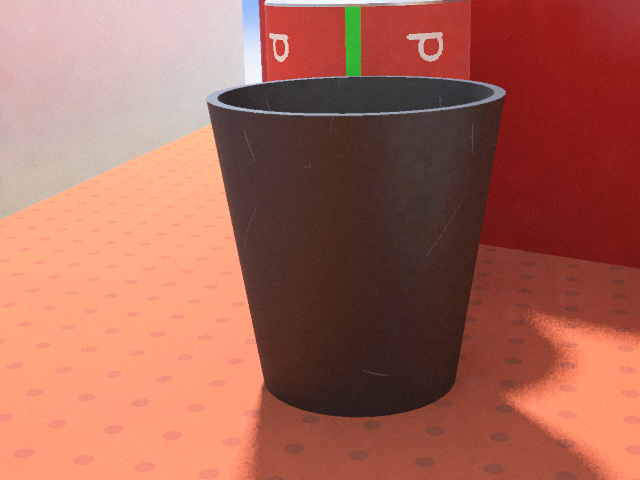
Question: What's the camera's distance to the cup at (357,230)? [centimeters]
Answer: 24.1

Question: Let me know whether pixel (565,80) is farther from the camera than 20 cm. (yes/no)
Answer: yes

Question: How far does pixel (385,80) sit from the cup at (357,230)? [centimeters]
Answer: 7.9

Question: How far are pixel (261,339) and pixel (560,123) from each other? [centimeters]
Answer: 17.6

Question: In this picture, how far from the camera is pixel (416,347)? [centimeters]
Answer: 25.8

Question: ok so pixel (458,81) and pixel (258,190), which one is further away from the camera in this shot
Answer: pixel (458,81)

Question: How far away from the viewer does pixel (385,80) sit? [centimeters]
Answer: 30.3

